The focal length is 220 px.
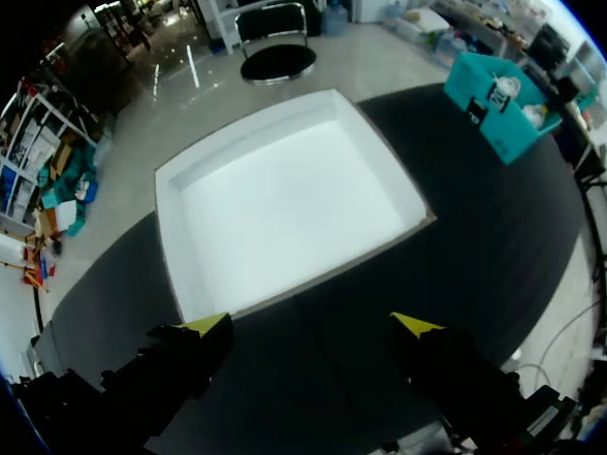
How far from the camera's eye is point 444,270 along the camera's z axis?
0.329 metres

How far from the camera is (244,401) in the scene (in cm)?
29.8

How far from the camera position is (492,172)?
367 millimetres

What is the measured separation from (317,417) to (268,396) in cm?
9.7

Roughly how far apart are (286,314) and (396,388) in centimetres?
24.5

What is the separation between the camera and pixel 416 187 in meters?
0.274

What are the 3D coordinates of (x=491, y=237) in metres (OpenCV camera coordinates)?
(0.393, 0.018, 0.330)

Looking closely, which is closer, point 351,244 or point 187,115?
point 351,244

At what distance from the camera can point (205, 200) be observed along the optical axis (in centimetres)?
41.2

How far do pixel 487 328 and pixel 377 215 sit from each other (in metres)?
0.337

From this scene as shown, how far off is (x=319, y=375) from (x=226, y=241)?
287 millimetres

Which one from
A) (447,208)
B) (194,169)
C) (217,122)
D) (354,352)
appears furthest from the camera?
(217,122)

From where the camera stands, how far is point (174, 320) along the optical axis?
35.0 cm

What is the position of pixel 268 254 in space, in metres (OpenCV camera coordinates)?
(-0.059, 0.046, 0.370)

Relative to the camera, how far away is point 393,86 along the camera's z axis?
2.475 ft

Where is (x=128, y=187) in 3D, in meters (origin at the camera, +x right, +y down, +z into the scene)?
(-0.921, -0.219, 0.860)

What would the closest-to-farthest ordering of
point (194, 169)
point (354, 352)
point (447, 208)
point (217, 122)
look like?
point (354, 352)
point (447, 208)
point (194, 169)
point (217, 122)

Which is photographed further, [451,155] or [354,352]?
[451,155]

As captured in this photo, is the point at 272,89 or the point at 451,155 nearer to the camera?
the point at 451,155

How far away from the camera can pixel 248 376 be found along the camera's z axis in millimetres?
313

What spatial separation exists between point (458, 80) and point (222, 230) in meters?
0.683

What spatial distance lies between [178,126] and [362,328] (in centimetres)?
113.9

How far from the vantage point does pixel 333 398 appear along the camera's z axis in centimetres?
28.9
